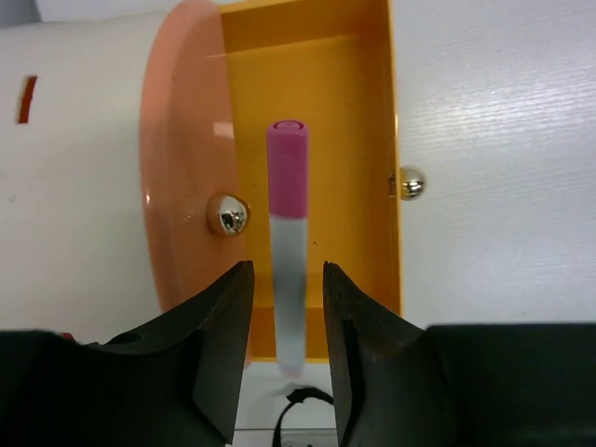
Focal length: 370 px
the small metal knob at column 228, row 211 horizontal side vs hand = Left.
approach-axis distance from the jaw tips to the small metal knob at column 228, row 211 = 36 millimeters.
